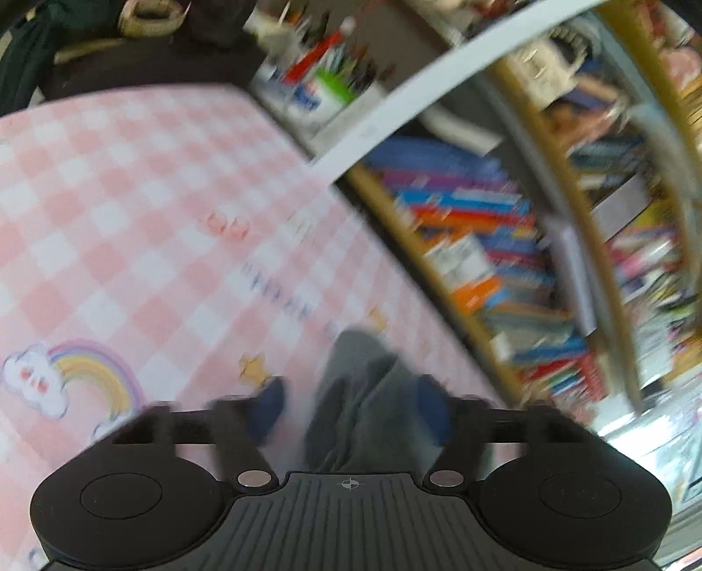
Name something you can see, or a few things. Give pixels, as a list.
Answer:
- grey cloth (368, 395)

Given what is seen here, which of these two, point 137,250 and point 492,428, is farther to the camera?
point 137,250

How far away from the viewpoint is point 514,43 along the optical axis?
286mm

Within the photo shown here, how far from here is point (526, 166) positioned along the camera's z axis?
1.577 ft

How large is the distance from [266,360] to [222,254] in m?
0.082

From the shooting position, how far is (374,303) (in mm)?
367

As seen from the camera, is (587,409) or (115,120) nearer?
(115,120)

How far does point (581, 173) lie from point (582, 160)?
25mm

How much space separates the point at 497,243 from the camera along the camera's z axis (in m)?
0.543

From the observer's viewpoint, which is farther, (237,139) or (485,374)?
(485,374)

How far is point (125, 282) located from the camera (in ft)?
0.484

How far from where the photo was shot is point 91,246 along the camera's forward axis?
0.134 metres

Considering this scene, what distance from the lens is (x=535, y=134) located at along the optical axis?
431mm

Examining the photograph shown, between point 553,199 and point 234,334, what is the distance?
583 millimetres

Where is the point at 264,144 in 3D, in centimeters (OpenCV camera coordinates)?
(-10.3, -18.5, 34.6)

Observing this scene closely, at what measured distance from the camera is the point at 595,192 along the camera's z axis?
1.434 feet

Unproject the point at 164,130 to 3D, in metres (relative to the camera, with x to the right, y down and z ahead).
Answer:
(-0.159, -0.146, 0.218)

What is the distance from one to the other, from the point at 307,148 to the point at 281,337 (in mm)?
322
